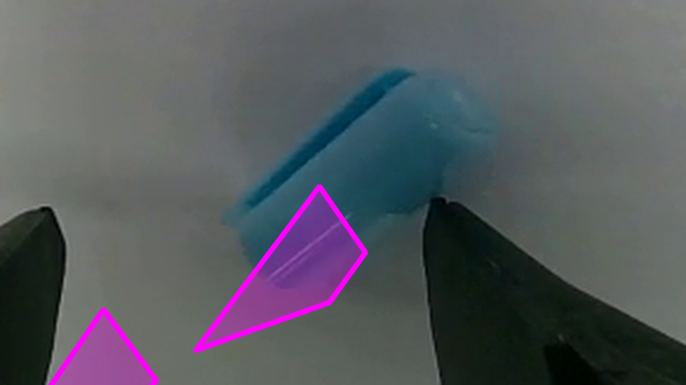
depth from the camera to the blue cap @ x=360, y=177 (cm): 14.5
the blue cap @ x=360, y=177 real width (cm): 2.0
